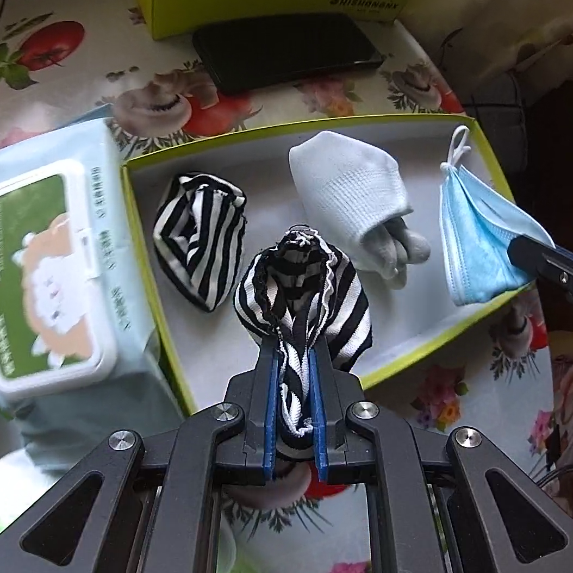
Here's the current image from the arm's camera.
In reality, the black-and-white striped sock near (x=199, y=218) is 4.9 cm wide.
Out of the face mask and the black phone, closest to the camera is the face mask.
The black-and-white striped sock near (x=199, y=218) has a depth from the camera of 15.9 cm.
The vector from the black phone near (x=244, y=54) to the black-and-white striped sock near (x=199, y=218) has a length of 15.6 cm.
